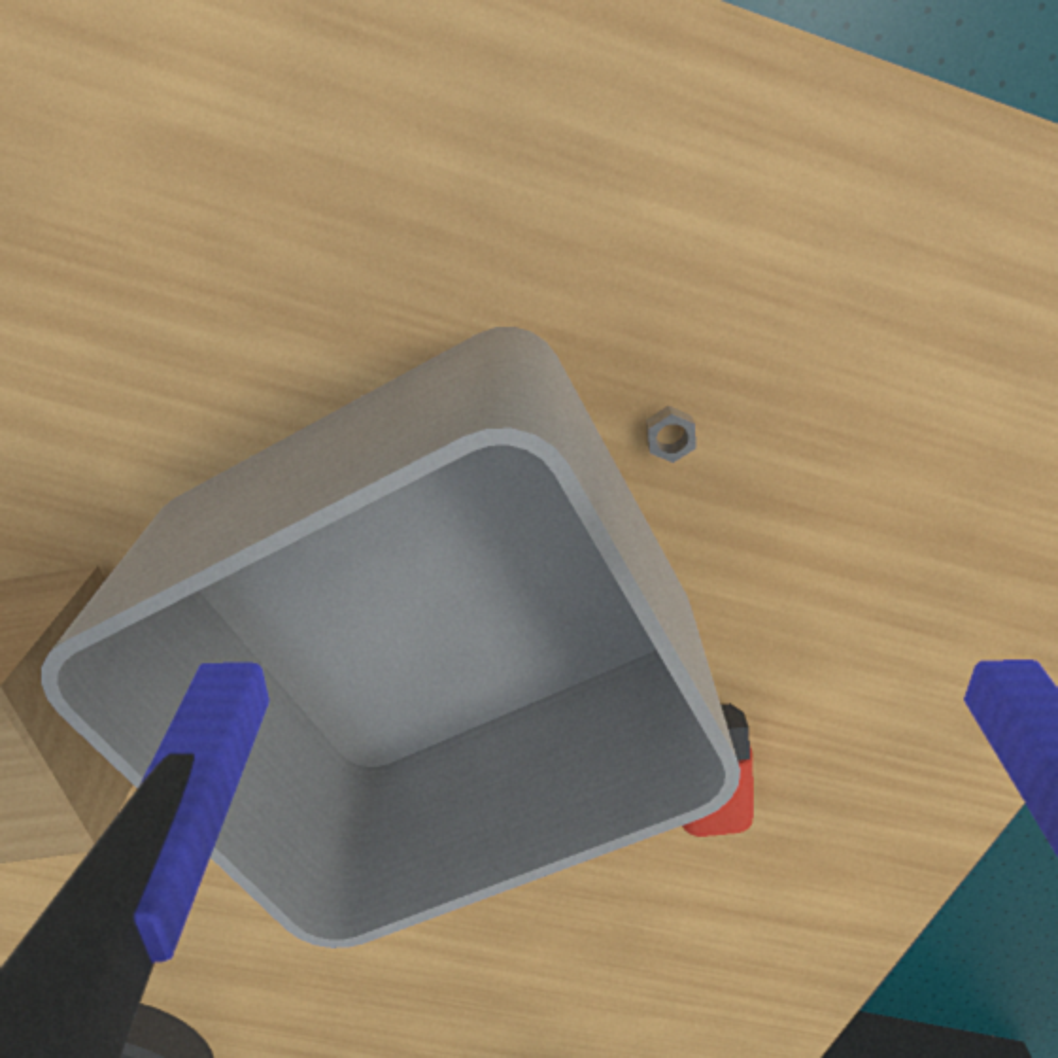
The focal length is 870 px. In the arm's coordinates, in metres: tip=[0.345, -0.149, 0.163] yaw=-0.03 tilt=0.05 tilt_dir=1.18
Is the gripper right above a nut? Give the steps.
Nut: pixel (677, 446)
Going straight down, the gripper lands at: (568, 365)
Offset right in the image ≈ 0.031 m
Offset up in the image ≈ -0.023 m
Image right, in the arm's axes = (cos(yaw), sin(yaw)) = (cos(-0.03), sin(-0.03)) = (1.000, -0.030)
Image up, in the arm's axes = (-sin(yaw), cos(yaw)) = (0.030, 1.000)
Move = offset right × image right + offset up × image up = 0.031 × (1.000, -0.030) + (-0.023) × (0.030, 1.000) = (0.030, -0.024) m
New position = tip + move = (0.345, -0.149) + (0.030, -0.024) = (0.375, -0.173) m
Length of the move = √(0.030² + (-0.024)²) = 0.038 m
Lined up (within 0.02 m)? 0.038 ≥ 0.02, so no
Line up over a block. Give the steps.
Block: pixel (34, 741)
Going straight down, the gripper lands at: (568, 365)
Offset right in the image ≈ -0.140 m
Offset up in the image ≈ -0.080 m
Image right, in the arm's axes = (cos(yaw), sin(yaw)) = (cos(-0.03), sin(-0.03)) = (1.000, -0.030)
Image up, in the arm's axes = (-sin(yaw), cos(yaw)) = (0.030, 1.000)
Move = offset right × image right + offset up × image up = -0.140 × (1.000, -0.030) + (-0.080) × (0.030, 1.000) = (-0.142, -0.076) m
New position = tip + move = (0.345, -0.149) + (-0.142, -0.076) = (0.203, -0.225) m
Length of the move = √((-0.142)² + (-0.076)²) = 0.161 m
Lined up to begin with (within 0.02 m)? 0.161 ≥ 0.02, so no
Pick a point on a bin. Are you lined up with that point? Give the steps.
Bin: pixel (416, 648)
Going straight down, the gripper lands at: (568, 365)
Offset right in the image ≈ -0.047 m
Offset up in the image ≈ -0.093 m
Image right, in the arm's axes = (cos(yaw), sin(yaw)) = (cos(-0.03), sin(-0.03)) = (1.000, -0.030)
Image up, in the arm's axes = (-sin(yaw), cos(yaw)) = (0.030, 1.000)
Move = offset right × image right + offset up × image up = -0.047 × (1.000, -0.030) + (-0.093) × (0.030, 1.000) = (-0.050, -0.092) m
New position = tip + move = (0.345, -0.149) + (-0.050, -0.092) = (0.295, -0.241) m
Length of the move = √((-0.050)² + (-0.092)²) = 0.105 m
Lined up (within 0.02 m)? 0.105 ≥ 0.02, so no
